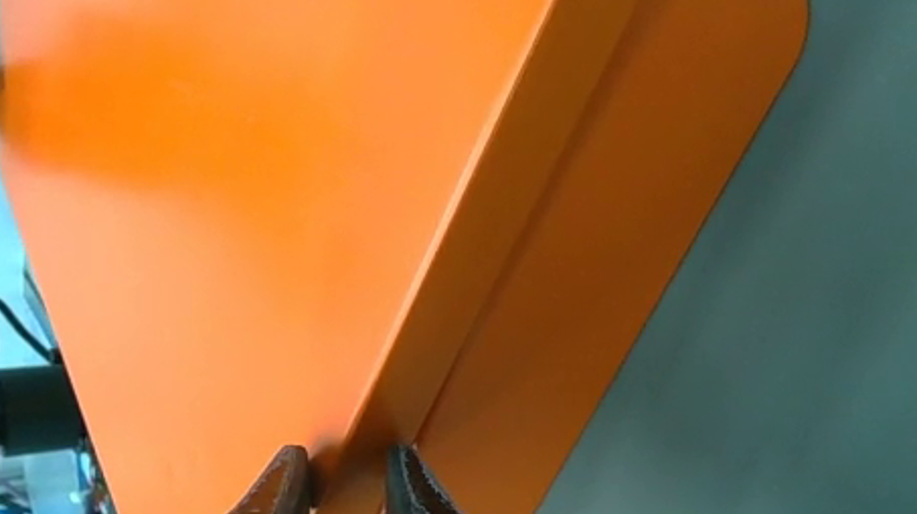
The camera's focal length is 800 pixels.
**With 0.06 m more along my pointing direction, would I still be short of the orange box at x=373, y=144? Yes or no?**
no

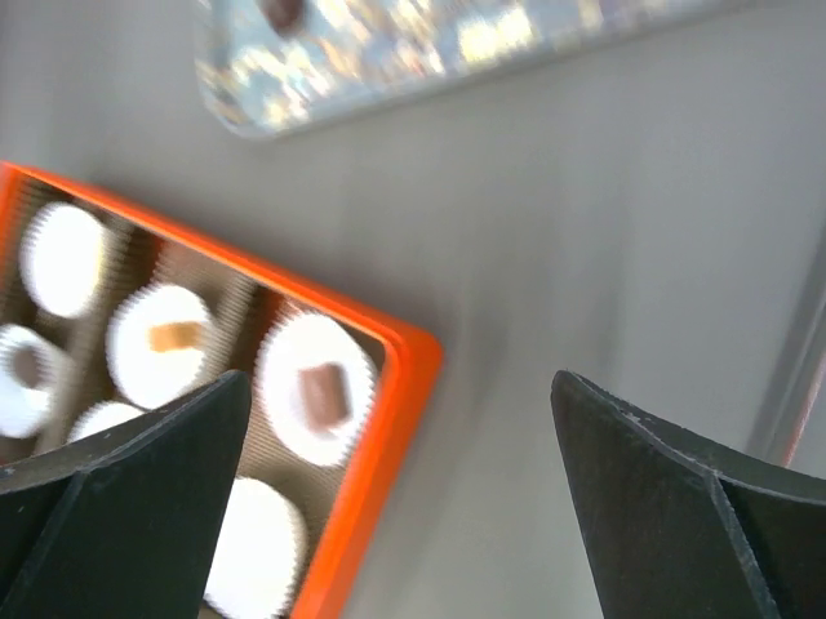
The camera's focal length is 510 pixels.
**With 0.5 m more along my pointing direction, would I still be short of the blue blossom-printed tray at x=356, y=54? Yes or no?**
no

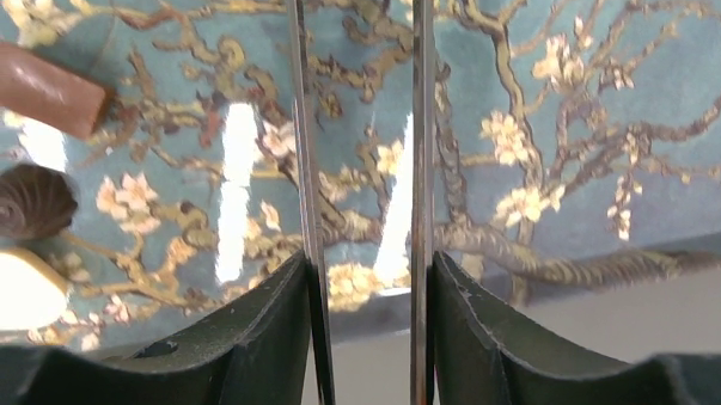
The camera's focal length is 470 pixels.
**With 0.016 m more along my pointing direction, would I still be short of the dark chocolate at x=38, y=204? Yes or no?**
yes

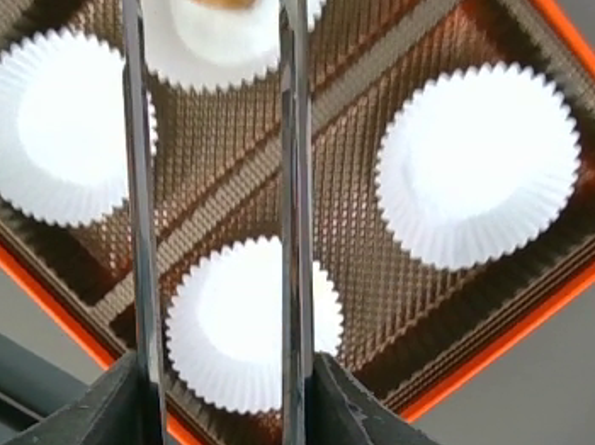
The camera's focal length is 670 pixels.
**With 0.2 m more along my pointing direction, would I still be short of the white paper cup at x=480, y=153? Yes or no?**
no

